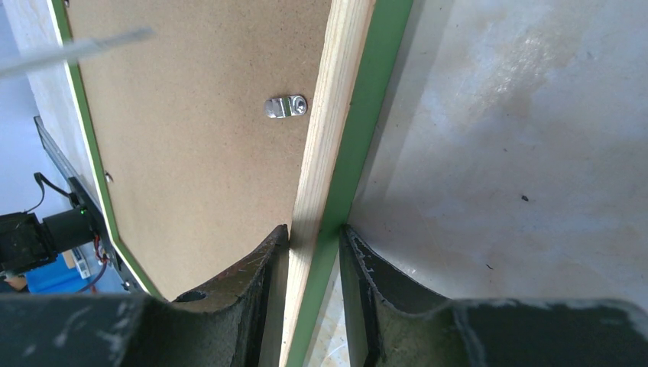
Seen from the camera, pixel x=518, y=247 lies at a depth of 101 millimeters.
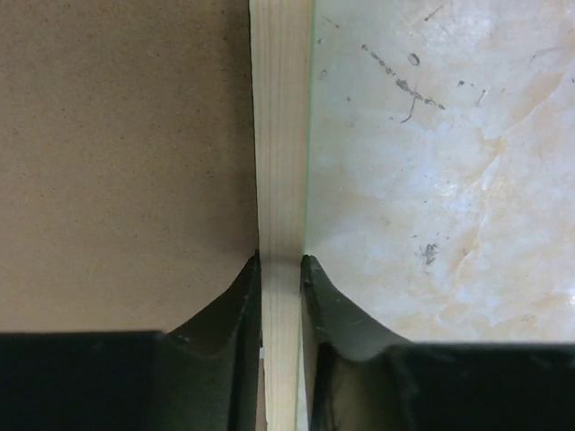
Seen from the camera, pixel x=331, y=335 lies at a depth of 75 millimeters.
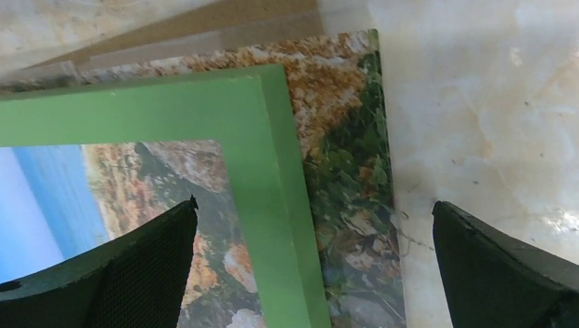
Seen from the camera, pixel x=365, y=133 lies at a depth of 143 millimeters.
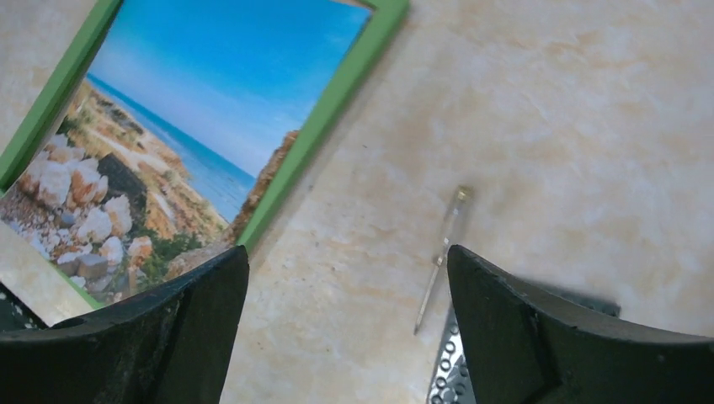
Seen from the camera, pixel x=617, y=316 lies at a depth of 289 millimeters.
